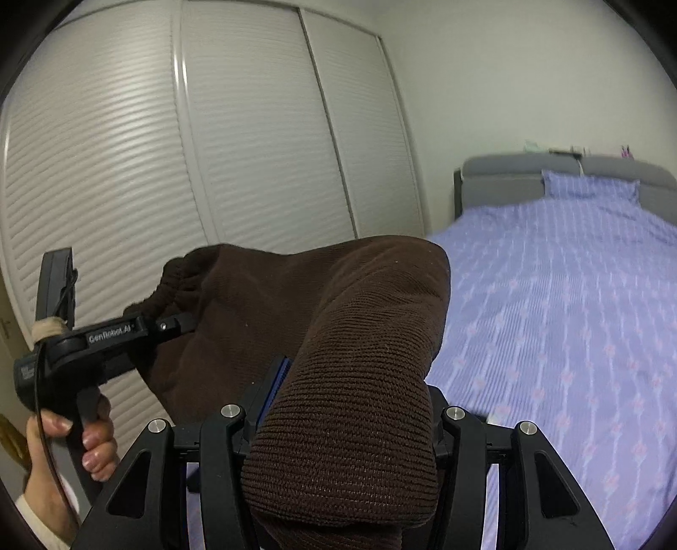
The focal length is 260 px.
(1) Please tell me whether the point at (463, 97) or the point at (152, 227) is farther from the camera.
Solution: The point at (463, 97) is farther.
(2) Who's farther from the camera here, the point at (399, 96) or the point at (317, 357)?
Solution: The point at (399, 96) is the farther one.
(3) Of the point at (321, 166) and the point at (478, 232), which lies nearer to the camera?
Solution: The point at (478, 232) is in front.
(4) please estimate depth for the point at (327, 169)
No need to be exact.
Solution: Close to 1.4 metres.
